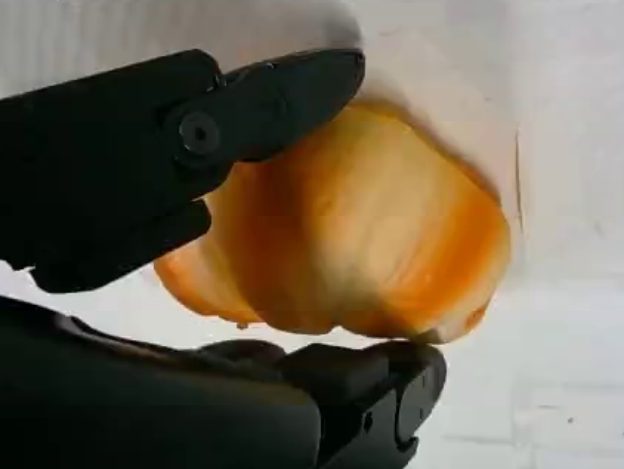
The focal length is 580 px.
In camera coordinates, the spot at pixel (225, 30) has a depth of 14.5cm.
From the lens, the spot at pixel (249, 304) is about 14.9cm away.
From where the picture was taken, the spot at pixel (500, 304) is about 21.5cm away.
The spot at pixel (605, 198) and the spot at pixel (562, 70) differ in depth, and the closer of them is the spot at pixel (562, 70).
From the viewpoint of this photo, the spot at pixel (444, 42) is 13.3cm away.
